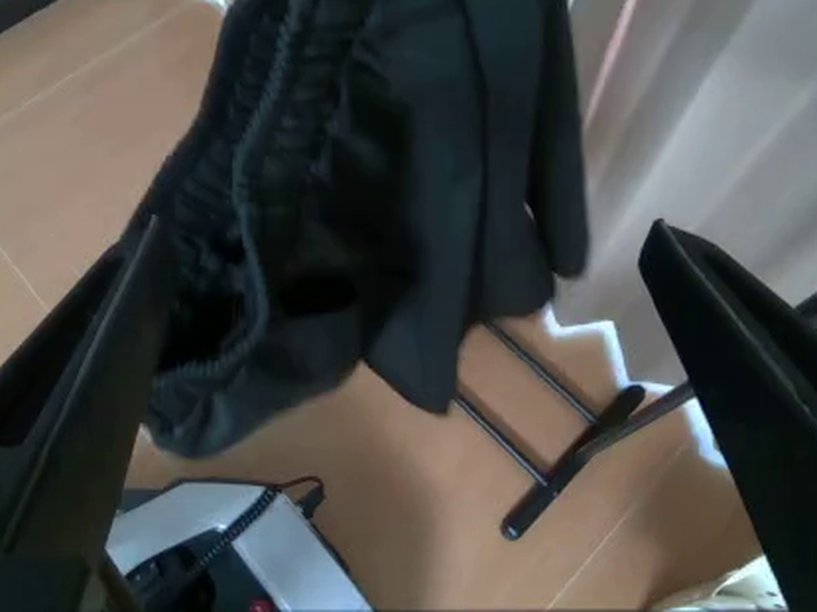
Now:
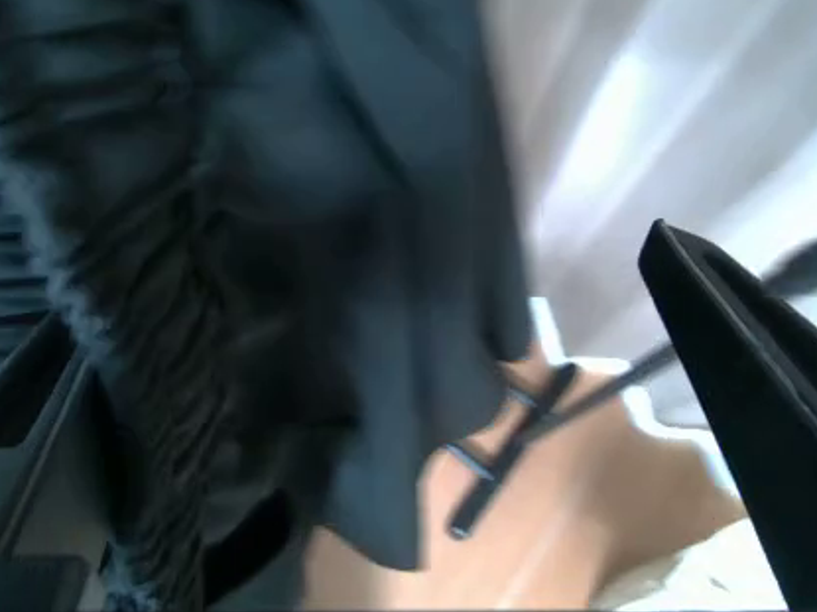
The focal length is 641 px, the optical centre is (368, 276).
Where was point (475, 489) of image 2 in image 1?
[531, 494]
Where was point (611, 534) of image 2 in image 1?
[663, 553]
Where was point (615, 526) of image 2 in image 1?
[667, 546]
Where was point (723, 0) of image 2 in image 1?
[795, 51]
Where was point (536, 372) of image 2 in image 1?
[601, 393]
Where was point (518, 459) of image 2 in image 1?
[576, 472]
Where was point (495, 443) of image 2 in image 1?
[555, 456]
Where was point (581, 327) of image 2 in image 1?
[648, 351]
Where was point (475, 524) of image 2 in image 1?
[528, 527]
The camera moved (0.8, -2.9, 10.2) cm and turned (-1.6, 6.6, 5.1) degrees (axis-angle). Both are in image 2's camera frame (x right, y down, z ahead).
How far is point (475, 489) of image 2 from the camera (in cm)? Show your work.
Match in image 1: (531, 494)
Lens distortion: small
Without the rotation = (531, 494) rotated by (1.6, -6.6, -5.1) degrees = (471, 458)
Disparity in y = 458 - 489 = -31 px
Pixels from centre = 458 - 276 = 182 px
Depth = (focal length × move down - pixels from centre × move ahead) / disparity = (641 × (-2.9) - 182 × 10.2) / (-31) = (-1858.9 - 1856.4) / (-31) = -3715.3 / (-31) = 119.8 cm
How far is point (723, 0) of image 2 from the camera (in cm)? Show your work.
Match in image 1: (795, 51)
Lens distortion: small
Without the rotation = (795, 51) rotated by (1.6, -6.6, -5.1) degrees = (679, 14)
Disparity in x = 679 - 723 = -44 px
Pixels from centre = 679 - 368 = 311 px
Depth = (focal length × move right - pixels from centre × move ahead) / disparity = (641 × 0.8 - 311 × 10.2) / (-44) = (512.8 - 3172.2) / (-44) = -2659.4 / (-44) = 60.4 cm
